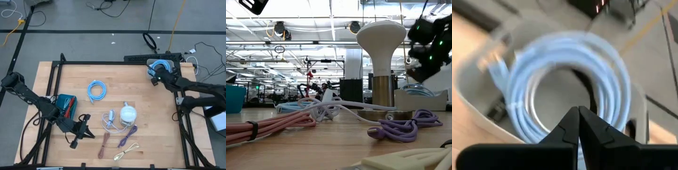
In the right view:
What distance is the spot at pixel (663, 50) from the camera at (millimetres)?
Estimated at 2701 mm.

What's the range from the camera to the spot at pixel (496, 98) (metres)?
Close to 0.201 m.

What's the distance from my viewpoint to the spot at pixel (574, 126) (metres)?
I'd estimate 0.072 m.

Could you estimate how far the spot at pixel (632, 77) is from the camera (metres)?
The depth is 1.875 m.

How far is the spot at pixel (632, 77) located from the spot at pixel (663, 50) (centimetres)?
They're about 134.1 cm apart.

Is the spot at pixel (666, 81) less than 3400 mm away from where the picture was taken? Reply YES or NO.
YES

